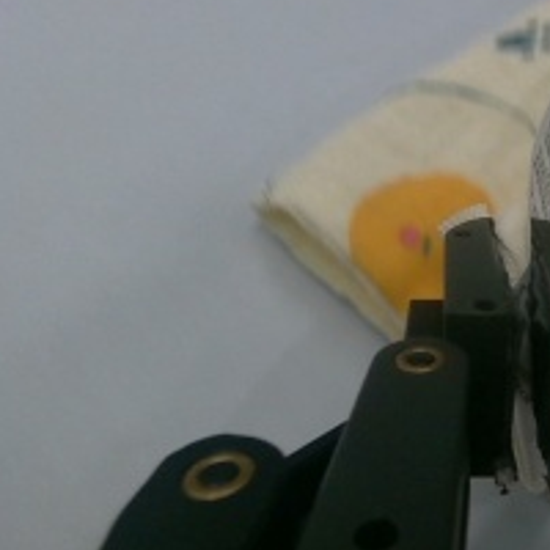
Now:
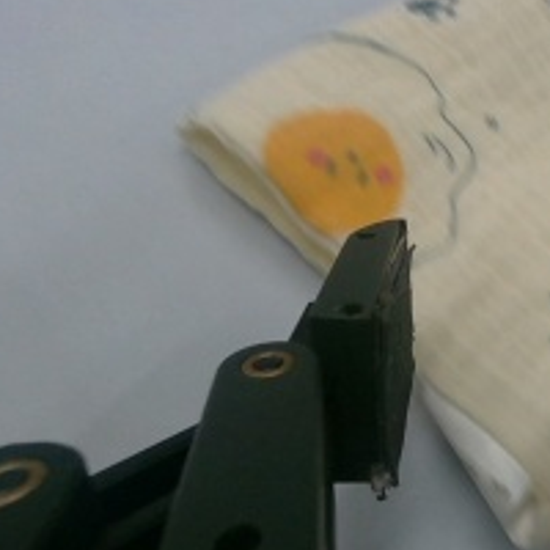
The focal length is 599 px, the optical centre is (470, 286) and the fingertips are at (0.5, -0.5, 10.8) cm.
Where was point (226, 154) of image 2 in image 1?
[307, 237]
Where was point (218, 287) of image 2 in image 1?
[302, 382]
